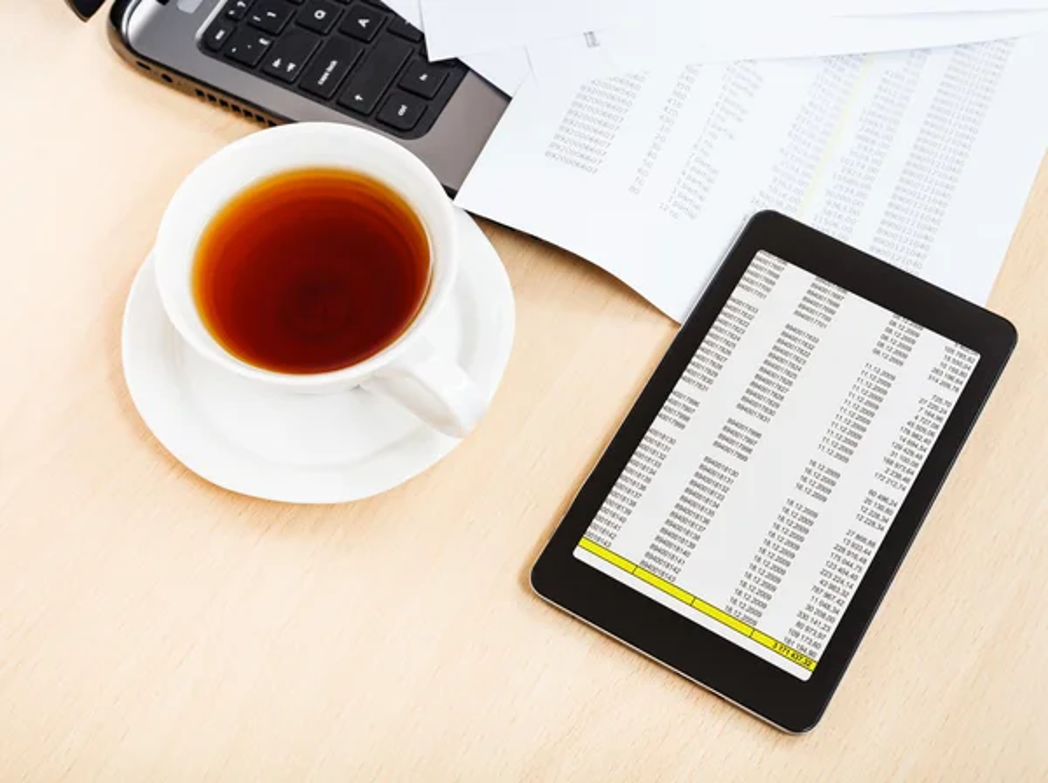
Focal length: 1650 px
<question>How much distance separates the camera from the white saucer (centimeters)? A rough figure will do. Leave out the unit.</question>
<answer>66</answer>
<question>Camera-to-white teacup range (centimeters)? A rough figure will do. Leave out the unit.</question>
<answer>64</answer>
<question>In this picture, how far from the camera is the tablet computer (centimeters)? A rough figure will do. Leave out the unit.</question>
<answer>66</answer>
